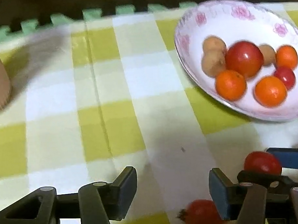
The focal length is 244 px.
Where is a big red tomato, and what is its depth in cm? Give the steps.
Location: (243, 58)
Endpoints: (227, 49), (261, 67)
Size in pixels = √((261 − 227)² + (67 − 49)²) = 38 px
True size ≈ 4.0 cm
Distance from the camera = focal length × true size / size in pixels = 244 × 4.0 / 38 = 25.7 cm
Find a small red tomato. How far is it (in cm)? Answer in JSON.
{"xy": [261, 163], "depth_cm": 19.7}
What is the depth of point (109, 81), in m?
0.249
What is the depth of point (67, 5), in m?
0.286
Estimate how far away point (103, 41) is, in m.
0.277
